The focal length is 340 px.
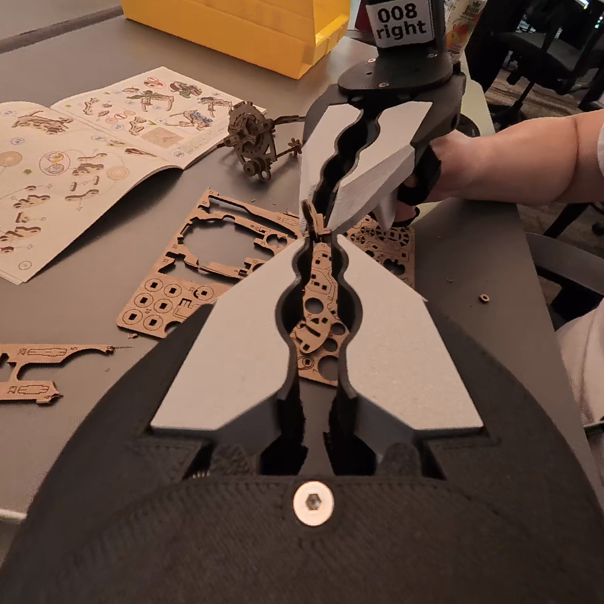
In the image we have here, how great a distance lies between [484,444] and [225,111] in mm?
402

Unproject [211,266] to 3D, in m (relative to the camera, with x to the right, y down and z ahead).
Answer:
(-0.060, -0.027, 0.233)

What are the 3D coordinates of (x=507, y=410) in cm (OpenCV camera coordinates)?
(4.1, 2.1, 6.7)

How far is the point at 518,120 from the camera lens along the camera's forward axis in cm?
190.9

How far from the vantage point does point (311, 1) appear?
36.2 cm

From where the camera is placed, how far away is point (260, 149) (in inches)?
11.36

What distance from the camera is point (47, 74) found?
342mm

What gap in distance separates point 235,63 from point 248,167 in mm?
271

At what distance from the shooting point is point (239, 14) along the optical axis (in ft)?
1.321

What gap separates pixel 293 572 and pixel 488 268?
30.5 centimetres

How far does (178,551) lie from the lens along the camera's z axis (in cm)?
5.0

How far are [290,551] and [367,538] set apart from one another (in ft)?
0.035

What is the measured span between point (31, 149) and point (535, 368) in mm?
402

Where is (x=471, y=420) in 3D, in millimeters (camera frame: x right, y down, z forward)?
(33, 22, 66)

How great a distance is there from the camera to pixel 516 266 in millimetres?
301

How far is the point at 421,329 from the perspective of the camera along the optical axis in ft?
0.280

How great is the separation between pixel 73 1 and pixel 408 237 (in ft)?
1.926

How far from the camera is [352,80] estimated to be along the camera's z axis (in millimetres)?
203
